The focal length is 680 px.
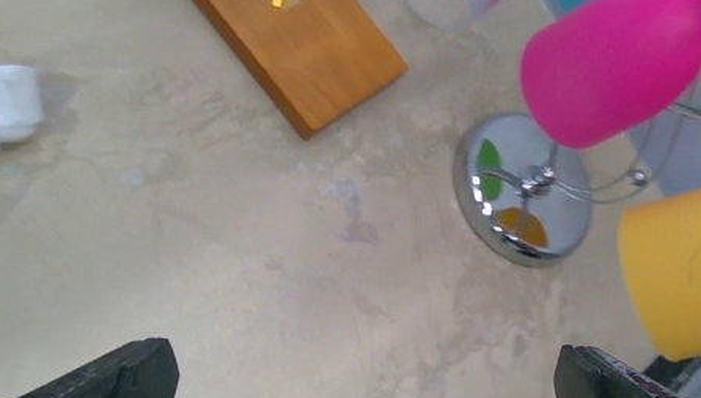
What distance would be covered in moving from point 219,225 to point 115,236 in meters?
0.070

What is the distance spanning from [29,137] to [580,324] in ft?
1.532

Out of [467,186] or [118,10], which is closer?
[118,10]

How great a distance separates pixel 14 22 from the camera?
0.483 metres

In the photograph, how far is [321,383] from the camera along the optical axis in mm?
476

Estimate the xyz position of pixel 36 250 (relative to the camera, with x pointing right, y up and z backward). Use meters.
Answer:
(-0.194, -0.033, -0.432)

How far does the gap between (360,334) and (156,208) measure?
17.2cm

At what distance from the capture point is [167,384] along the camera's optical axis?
0.476 ft

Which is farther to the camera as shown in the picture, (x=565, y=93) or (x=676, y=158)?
(x=676, y=158)

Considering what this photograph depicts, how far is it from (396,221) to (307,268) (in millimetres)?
92

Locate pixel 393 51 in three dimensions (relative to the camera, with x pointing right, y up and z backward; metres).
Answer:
(0.039, 0.126, -0.590)

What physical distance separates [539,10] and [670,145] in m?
0.210

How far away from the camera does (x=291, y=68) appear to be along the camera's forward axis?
54.0cm

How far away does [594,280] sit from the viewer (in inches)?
24.53

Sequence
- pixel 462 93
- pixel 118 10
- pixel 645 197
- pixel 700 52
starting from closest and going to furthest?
pixel 700 52, pixel 118 10, pixel 462 93, pixel 645 197

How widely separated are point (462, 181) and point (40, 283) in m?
0.337

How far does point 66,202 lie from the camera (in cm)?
45.2

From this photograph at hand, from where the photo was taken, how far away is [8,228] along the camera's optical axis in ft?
1.415

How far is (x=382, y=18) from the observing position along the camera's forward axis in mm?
629

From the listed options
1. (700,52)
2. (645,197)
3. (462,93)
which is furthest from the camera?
(645,197)

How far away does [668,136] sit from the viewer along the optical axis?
73.4 cm

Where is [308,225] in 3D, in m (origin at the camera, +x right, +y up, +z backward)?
(-0.030, -0.021, -0.519)

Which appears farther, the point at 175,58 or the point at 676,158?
the point at 676,158
